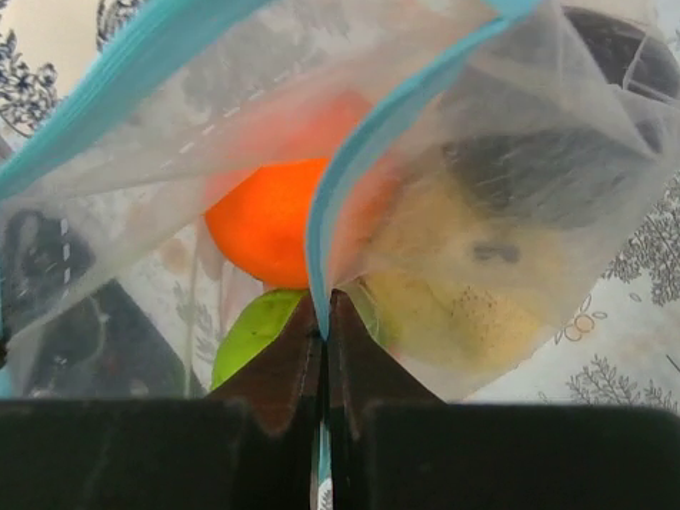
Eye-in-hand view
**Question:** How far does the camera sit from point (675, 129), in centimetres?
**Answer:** Measured from the camera, point (675, 129) is 26.5 centimetres away.

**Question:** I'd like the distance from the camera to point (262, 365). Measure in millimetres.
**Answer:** The distance between the lens and point (262, 365) is 95 millimetres.

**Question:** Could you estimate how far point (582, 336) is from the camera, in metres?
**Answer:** Point (582, 336) has a depth from the camera of 0.300 metres.

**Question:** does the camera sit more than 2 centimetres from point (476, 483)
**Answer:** Yes.

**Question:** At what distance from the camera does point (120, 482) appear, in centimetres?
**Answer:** Point (120, 482) has a depth from the camera of 3.2 centimetres.

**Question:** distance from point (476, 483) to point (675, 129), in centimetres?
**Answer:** A string stretched from point (476, 483) to point (675, 129) would measure 28.7 centimetres.

